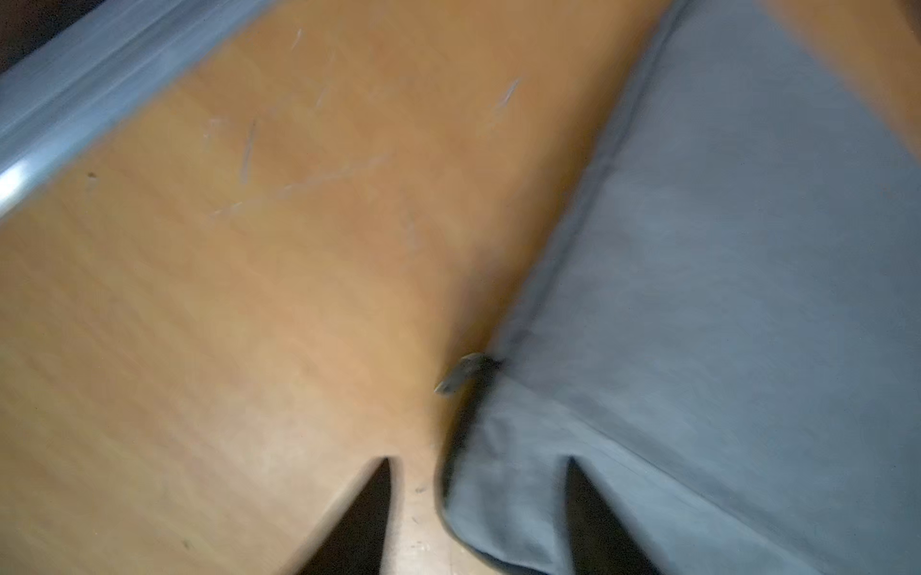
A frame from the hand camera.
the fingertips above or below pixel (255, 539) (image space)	above
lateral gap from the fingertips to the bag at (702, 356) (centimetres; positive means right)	12.2
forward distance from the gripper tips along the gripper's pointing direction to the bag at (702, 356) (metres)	0.068
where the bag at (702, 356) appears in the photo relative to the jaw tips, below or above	above
